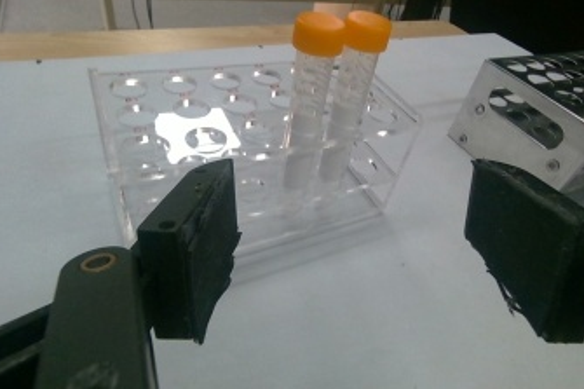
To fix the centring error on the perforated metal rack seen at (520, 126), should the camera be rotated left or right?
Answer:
right
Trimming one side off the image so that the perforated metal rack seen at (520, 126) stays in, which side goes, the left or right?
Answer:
left
